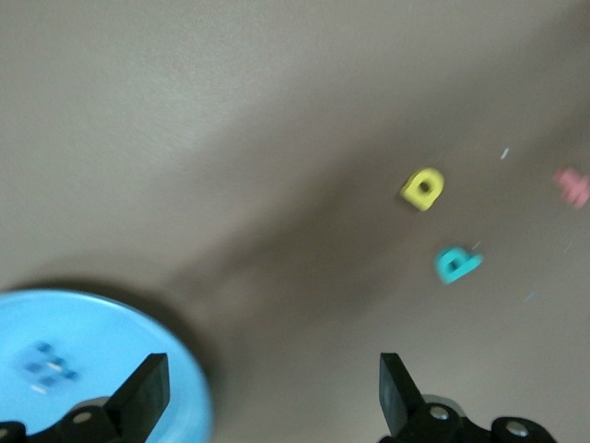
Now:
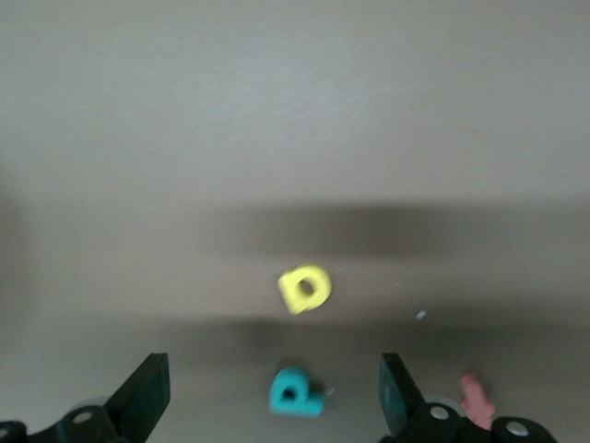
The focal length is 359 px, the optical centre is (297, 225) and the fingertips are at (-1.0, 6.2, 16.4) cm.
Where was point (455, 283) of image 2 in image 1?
[517, 114]
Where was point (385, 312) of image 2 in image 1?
[483, 166]
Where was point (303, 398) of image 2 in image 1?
[465, 260]
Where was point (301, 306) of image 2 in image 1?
[430, 201]
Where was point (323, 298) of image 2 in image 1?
[441, 185]
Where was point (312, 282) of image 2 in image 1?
[426, 180]
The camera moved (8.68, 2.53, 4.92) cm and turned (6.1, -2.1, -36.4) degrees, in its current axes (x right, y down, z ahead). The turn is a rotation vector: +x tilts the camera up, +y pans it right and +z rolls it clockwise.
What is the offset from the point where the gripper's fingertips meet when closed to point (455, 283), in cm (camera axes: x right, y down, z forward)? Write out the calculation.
Match in image 1: (517, 114)
Lens distortion: small
Without the rotation = (517, 114) rotated by (-6.1, 2.1, 36.4) degrees = (545, 307)
Disparity in x = 545 - 455 = 90 px
Pixels from centre = 545 - 297 = 248 px
Depth = (focal length * move right - pixels from centre * move ahead) / disparity = (359 * 8.68 - 248 * 4.92) / 90 = (3116.12 - 1220.16) / 90 = 1895.96 / 90 = 21.1 cm
Right of the camera = (x - centre x) * depth / focal length = (455 - 297) * 21.1 / 359 = 9.3 cm
Down from the camera = (y - centre y) * depth / focal length = (283 - 225) * 21.1 / 359 = 3.4 cm
From the fingertips = (right, down, depth) - fingertips = (9.3, 3.4, 21.1) - (-1.0, 6.2, 16.4) = (10.3, -2.8, 4.7) cm
Would the fingertips close on that exact spot? no
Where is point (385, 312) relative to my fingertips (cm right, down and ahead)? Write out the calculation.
Match in image 1: (483, 166)
Lens distortion: small
Without the rotation = (483, 166) rotated by (-6.1, 2.1, 36.4) degrees = (487, 330)
Disparity in x = 487 - 385 = 102 px
Pixels from centre = 487 - 297 = 190 px
Depth = (focal length * move right - pixels from centre * move ahead) / disparity = (359 * 8.68 - 190 * 4.92) / 102 = (3116.12 - 934.8) / 102 = 2181.32 / 102 = 21.4 cm
Right of the camera = (x - centre x) * depth / focal length = (385 - 297) * 21.4 / 359 = 5.2 cm
Down from the camera = (y - centre y) * depth / focal length = (312 - 225) * 21.4 / 359 = 5.2 cm
From the fingertips = (right, down, depth) - fingertips = (5.2, 5.2, 21.4) - (-1.0, 6.2, 16.4) = (6.2, -1.0, 5.0) cm
Would the fingertips close on that exact spot? no
